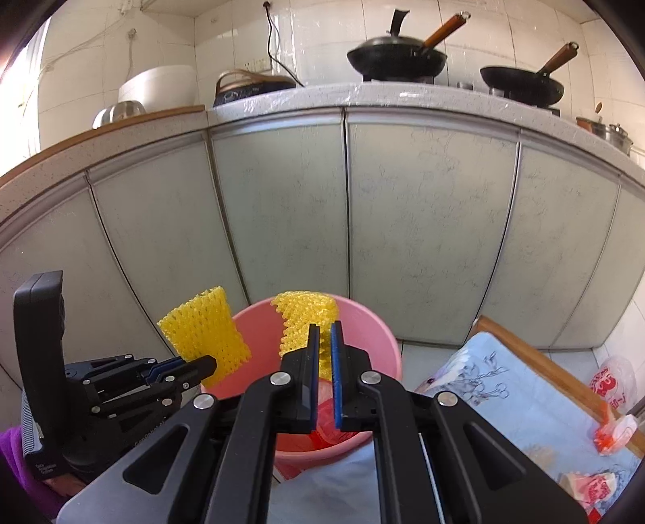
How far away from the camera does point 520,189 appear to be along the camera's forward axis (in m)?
0.413

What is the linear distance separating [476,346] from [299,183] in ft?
1.690

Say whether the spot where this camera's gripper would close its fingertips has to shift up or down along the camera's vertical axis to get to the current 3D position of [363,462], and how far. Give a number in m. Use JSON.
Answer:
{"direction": "down", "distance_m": 0.130}

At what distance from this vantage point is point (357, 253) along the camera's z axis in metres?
0.651

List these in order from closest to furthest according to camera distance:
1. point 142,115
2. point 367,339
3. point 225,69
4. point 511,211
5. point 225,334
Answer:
point 225,334
point 367,339
point 142,115
point 511,211
point 225,69

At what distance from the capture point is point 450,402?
6.4 cm

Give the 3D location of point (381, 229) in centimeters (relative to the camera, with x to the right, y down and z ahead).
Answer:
(14.2, -9.0, 59.3)

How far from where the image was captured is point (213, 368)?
17.9cm

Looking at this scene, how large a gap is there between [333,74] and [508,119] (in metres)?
0.812

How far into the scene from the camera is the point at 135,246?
0.422 metres

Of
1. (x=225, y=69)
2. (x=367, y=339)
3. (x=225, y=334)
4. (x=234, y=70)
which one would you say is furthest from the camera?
(x=225, y=69)

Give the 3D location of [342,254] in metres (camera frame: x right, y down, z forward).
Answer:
(0.053, -0.032, 0.666)

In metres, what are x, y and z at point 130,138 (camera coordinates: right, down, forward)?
(-0.390, -0.260, 0.336)

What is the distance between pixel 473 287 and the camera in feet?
1.945

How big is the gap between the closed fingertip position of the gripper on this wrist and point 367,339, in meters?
0.197

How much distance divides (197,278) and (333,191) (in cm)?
43.8

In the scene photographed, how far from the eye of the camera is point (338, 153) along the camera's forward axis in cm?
51.7

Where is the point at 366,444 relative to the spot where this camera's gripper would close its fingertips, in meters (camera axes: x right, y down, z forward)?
(0.037, 0.119, 0.045)

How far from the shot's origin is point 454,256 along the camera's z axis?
1.858 feet

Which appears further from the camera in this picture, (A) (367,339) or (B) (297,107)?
(B) (297,107)

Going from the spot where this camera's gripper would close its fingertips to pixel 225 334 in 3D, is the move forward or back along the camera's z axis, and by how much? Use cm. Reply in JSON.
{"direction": "forward", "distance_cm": 6.1}

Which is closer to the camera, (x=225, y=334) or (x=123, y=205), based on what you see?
(x=225, y=334)

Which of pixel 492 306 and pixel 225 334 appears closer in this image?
pixel 225 334

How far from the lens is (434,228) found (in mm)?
545

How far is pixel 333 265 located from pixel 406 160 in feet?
1.135

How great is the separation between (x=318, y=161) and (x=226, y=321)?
46.1 cm

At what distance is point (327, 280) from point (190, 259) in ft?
1.310
